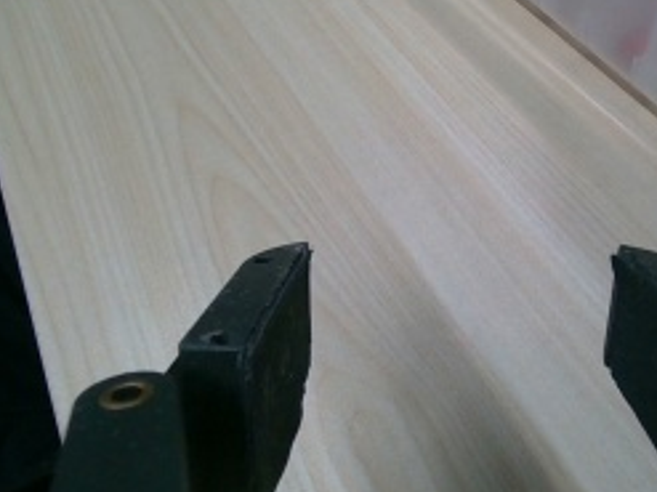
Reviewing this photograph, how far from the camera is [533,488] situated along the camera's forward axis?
0.417 feet

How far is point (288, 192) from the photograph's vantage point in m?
0.190

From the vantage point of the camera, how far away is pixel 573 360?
13.8 centimetres

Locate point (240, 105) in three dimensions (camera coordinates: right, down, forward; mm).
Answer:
(-31, -52, 217)

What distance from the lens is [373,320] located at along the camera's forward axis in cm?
15.9

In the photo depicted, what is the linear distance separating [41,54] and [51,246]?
105 millimetres

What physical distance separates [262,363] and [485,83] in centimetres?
14.9

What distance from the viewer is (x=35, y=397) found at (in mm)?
258

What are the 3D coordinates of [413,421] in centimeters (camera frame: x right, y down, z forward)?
(2.1, 4.4, 14.2)

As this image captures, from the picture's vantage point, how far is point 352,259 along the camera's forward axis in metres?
0.171

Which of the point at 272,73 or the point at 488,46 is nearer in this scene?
the point at 488,46

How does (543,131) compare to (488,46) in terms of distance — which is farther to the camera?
(488,46)

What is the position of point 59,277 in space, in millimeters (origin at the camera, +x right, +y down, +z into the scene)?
(-85, 10, 198)

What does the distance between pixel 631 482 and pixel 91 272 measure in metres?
0.166

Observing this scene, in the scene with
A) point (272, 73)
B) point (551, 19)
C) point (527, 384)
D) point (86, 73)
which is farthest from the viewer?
point (86, 73)

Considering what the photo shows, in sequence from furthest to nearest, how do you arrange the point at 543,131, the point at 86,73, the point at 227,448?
1. the point at 86,73
2. the point at 543,131
3. the point at 227,448

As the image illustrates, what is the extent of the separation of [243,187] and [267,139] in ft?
0.067

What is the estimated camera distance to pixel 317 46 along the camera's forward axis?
0.222 m

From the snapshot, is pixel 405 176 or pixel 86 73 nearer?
pixel 405 176

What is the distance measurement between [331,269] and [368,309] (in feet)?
0.059

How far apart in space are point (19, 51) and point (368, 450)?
232mm

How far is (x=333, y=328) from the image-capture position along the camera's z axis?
0.161m

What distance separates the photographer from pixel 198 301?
178 mm
